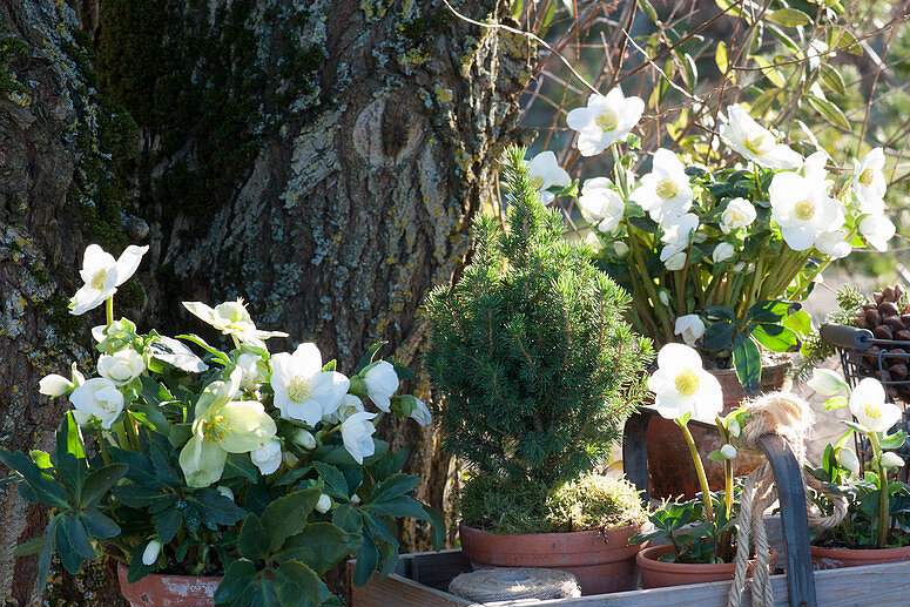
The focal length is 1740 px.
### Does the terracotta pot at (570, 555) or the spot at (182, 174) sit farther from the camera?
For the terracotta pot at (570, 555) versus the spot at (182, 174), the deeper object is the spot at (182, 174).

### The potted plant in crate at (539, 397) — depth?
The potted plant in crate at (539, 397) lies at roughly 1.16 m from the camera.

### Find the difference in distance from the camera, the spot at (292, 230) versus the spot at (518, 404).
From the camera, the spot at (292, 230) is more distant than the spot at (518, 404) by 0.22 m.

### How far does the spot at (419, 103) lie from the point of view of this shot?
The camera sees the spot at (419, 103) at a depth of 1.37 m.

